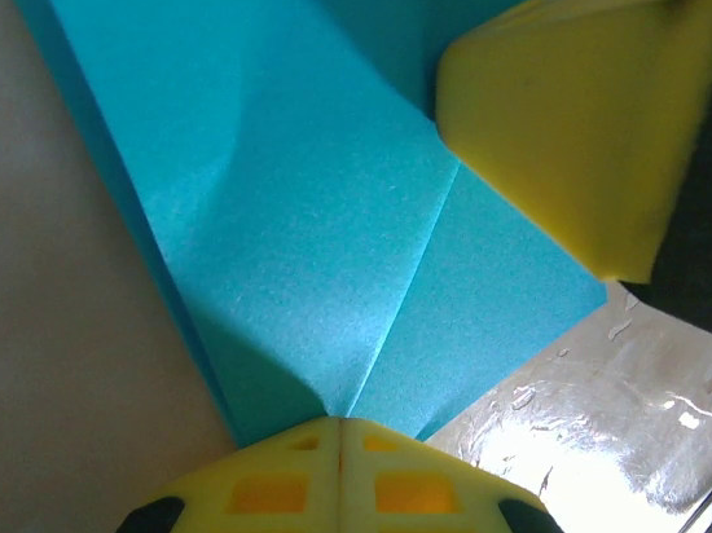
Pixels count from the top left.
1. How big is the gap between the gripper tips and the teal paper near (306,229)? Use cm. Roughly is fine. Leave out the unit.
4
